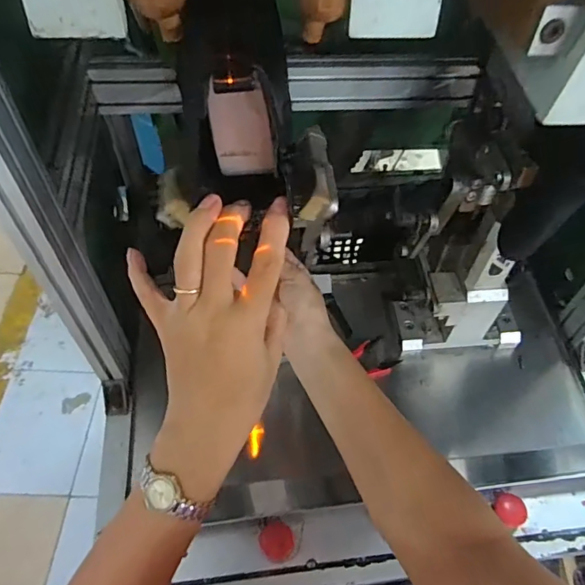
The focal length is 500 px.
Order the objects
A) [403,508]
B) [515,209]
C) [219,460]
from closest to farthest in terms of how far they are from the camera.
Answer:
1. [219,460]
2. [403,508]
3. [515,209]

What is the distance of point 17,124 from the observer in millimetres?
418

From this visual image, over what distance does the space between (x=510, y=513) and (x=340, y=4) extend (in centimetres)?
59.4

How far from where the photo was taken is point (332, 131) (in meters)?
0.88

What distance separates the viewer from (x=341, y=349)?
1.540ft

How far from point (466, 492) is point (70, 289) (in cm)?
41.7

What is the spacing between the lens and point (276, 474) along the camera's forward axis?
87.3cm

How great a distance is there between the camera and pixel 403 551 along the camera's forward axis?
0.39 m

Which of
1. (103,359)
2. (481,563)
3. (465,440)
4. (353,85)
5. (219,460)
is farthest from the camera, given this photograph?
(465,440)

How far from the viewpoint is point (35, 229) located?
0.44m

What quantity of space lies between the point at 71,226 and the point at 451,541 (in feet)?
1.48

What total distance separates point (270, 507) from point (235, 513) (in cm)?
15.5

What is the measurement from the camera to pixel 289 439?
884 mm

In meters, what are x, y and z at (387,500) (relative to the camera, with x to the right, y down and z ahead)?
(0.078, 0.172, 0.402)

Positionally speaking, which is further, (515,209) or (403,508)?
(515,209)

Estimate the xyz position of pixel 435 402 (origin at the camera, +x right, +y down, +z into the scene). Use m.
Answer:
(0.225, 0.173, 0.767)

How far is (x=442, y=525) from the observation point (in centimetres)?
37.5

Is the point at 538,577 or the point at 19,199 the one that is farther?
the point at 19,199

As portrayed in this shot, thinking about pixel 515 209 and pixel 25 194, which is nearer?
pixel 25 194

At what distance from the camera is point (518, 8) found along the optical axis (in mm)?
312

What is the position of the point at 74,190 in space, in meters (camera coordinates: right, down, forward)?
(-0.224, -0.104, 0.530)

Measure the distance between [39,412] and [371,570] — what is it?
4.432ft

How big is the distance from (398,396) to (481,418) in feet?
0.42
